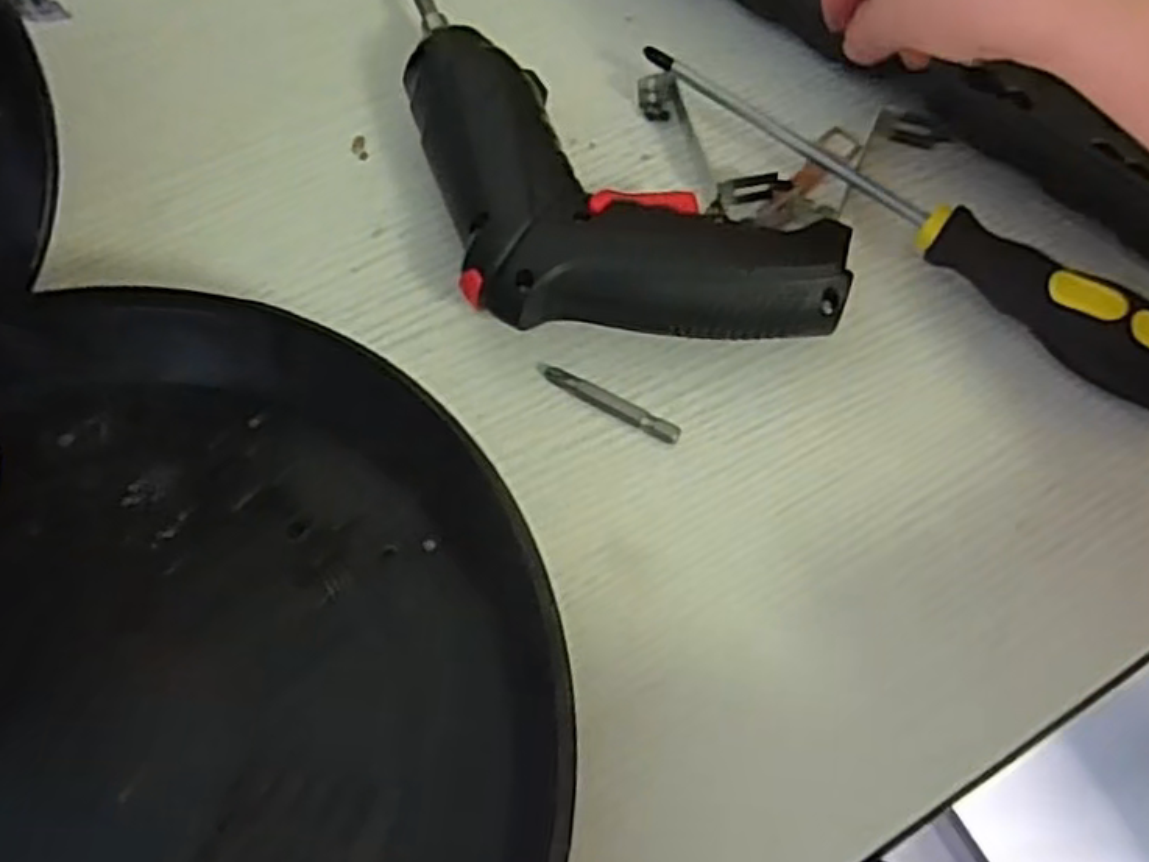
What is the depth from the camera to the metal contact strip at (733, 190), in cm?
37.2
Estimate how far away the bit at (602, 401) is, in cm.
33.0
